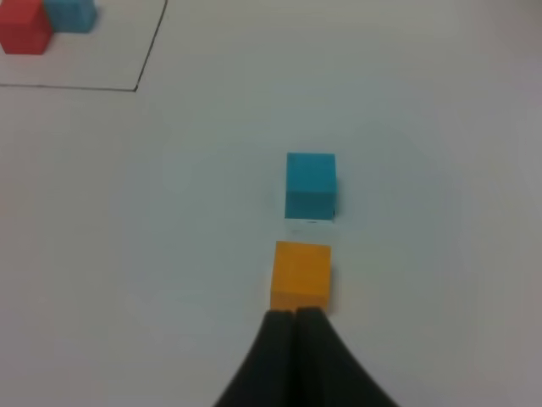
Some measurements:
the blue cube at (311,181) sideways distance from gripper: Right: 4 cm.
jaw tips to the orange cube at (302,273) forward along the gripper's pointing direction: 22 cm.
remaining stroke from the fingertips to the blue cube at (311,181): 28 cm.
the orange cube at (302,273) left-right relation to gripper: Right.
